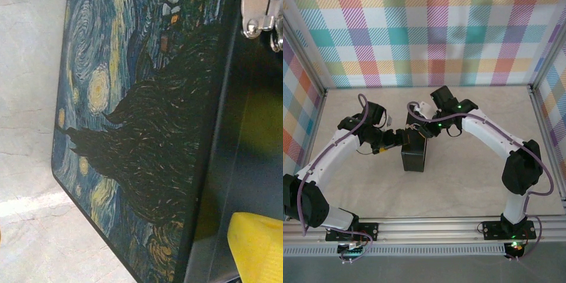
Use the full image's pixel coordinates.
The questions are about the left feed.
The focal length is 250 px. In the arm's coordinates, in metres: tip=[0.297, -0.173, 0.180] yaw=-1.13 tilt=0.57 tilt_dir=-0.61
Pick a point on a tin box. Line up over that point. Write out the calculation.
Tin box: pixel (153, 138)
Spot straight below the gripper: (29, 143)
Error right in the image ≈ 0.025 m
Error up in the image ≈ 0.029 m
Image right, in the arm's axes = (cos(yaw), sin(yaw)) = (cos(-1.13), sin(-1.13)) = (0.427, -0.904)
Image up, in the arm's axes = (-sin(yaw), cos(yaw)) = (0.904, 0.427)
Move = error right × image right + error up × image up = 0.025 × (0.427, -0.904) + 0.029 × (0.904, 0.427) = (0.037, -0.010) m
Goal = tip + move = (0.297, -0.173) + (0.037, -0.010) = (0.334, -0.183) m
Length of the move = √(0.037² + (-0.010)²) = 0.038 m
Lined up to begin with (within 0.02 m)? 0.038 ≥ 0.02, so no
